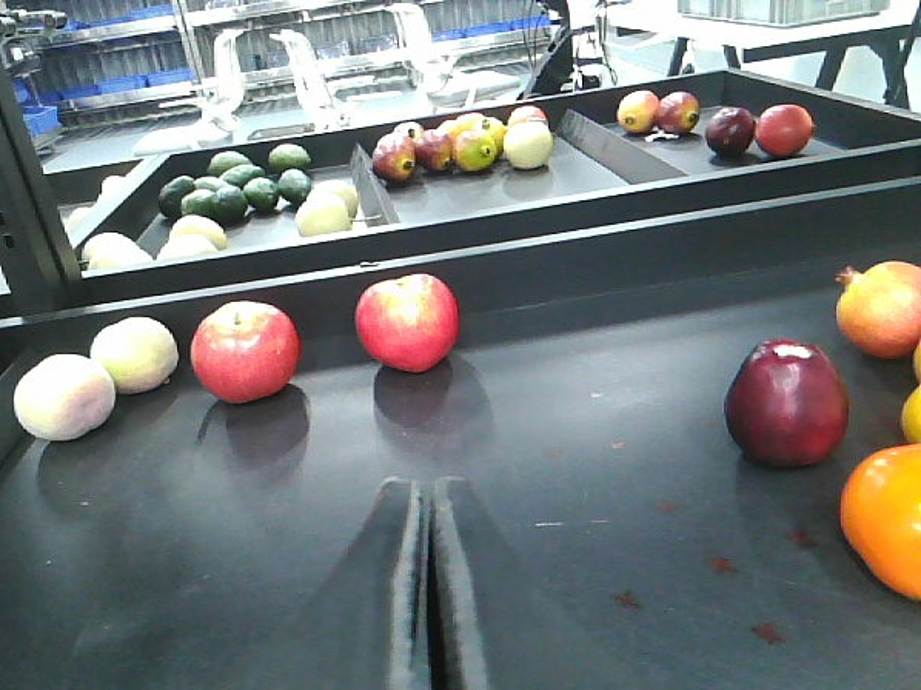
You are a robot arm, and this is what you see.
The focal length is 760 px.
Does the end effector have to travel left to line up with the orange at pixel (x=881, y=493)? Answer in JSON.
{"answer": false}
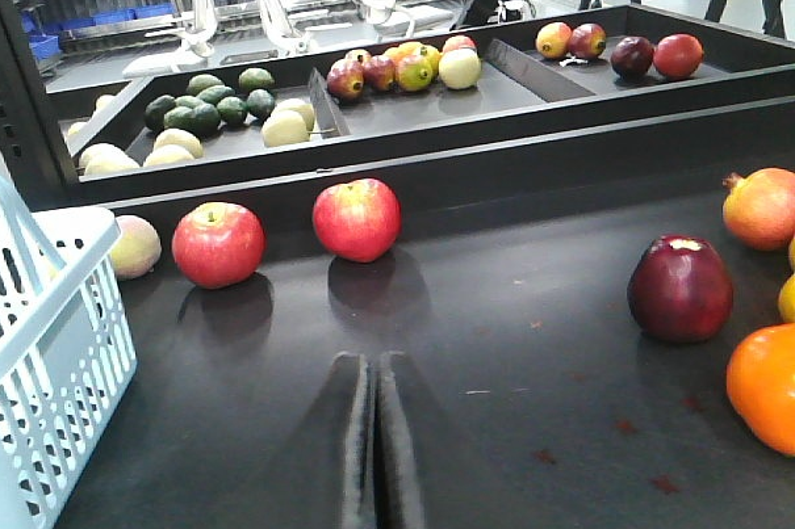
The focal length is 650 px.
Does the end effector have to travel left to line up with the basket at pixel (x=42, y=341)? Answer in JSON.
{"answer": true}
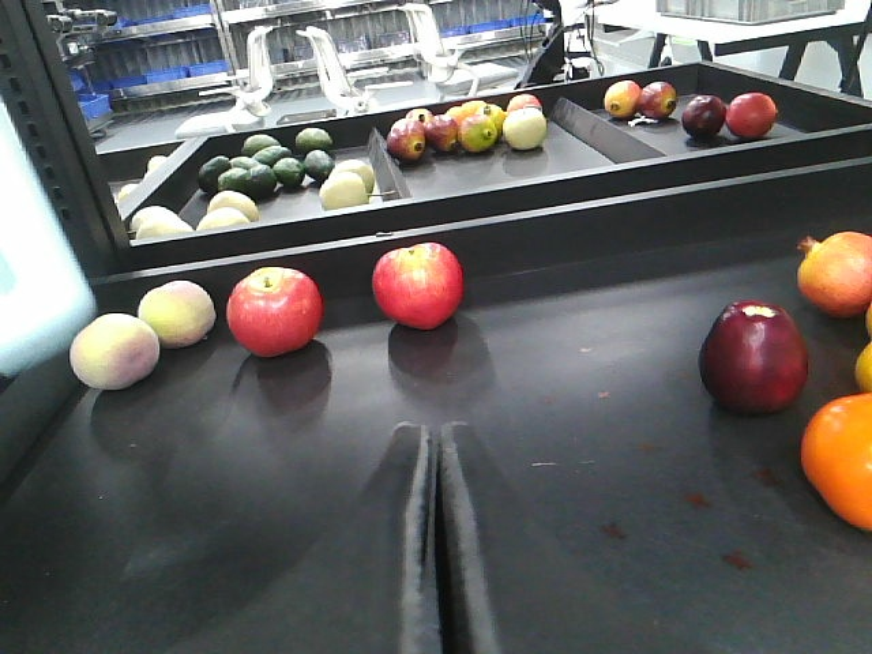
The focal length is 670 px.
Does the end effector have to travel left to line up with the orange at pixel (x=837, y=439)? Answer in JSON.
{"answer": false}
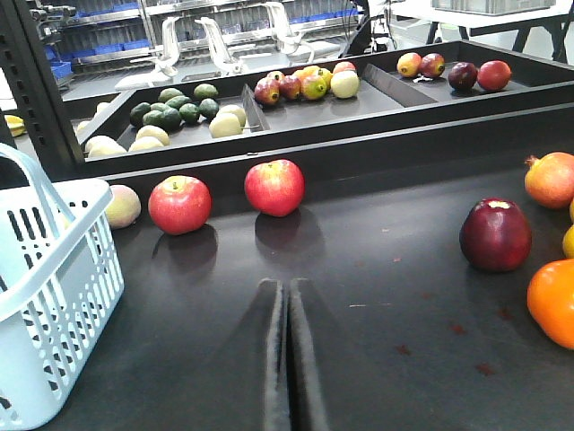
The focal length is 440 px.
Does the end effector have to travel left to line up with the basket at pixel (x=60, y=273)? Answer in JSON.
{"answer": true}
